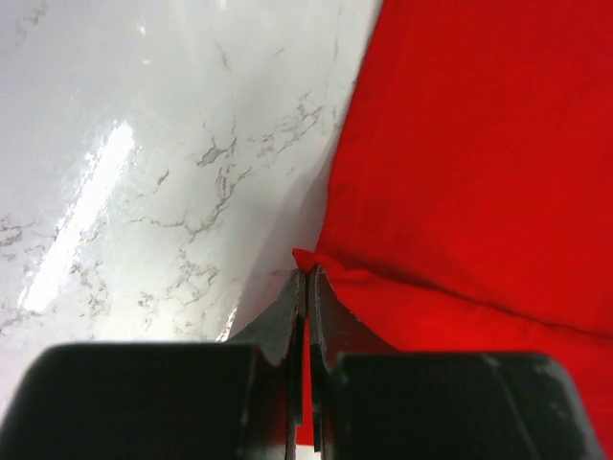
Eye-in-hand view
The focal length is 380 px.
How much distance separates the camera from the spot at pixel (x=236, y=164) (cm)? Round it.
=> 16 centimetres
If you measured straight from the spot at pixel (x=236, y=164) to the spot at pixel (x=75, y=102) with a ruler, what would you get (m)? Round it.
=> 0.06 metres
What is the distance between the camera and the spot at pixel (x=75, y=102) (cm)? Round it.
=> 14 centimetres
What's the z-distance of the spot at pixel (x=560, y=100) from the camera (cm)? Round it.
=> 21 centimetres
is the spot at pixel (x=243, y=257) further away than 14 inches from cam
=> No
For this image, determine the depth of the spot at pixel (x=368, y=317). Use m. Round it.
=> 0.20 metres
